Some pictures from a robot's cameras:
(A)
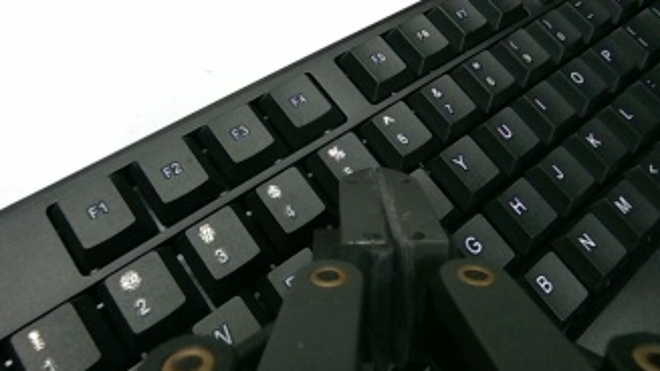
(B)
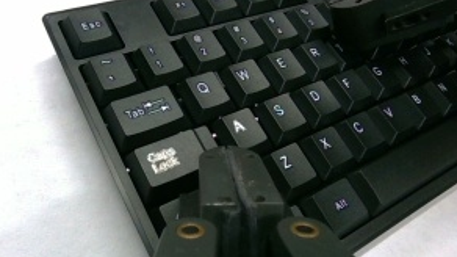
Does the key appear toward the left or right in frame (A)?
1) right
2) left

2) left

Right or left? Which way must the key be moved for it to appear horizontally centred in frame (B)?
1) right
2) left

1) right

